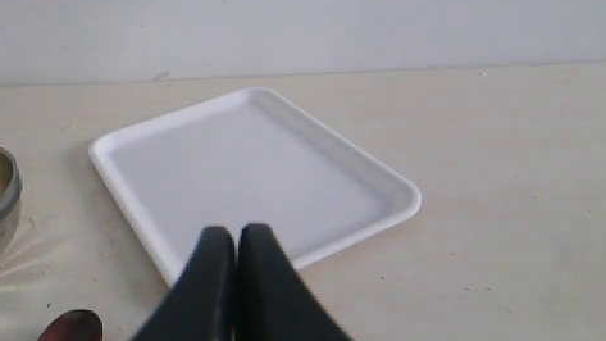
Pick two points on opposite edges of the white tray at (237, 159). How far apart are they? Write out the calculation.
Actual size ≈ 19.7 cm
Edges: (130, 224), (359, 149)
Size in the image = √((359 - 130)² + (224 - 149)²) = 241 px
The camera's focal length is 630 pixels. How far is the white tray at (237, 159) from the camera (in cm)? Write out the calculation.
Depth = focal length × actual size / size in the image = 630 × 19.7 / 241 = 51.5 cm
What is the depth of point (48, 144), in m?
0.620
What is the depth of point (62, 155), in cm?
59.5
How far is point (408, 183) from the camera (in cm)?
47.9
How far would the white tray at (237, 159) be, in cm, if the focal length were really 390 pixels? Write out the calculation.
Depth = focal length × actual size / size in the image = 390 × 19.7 / 241 = 31.9 cm
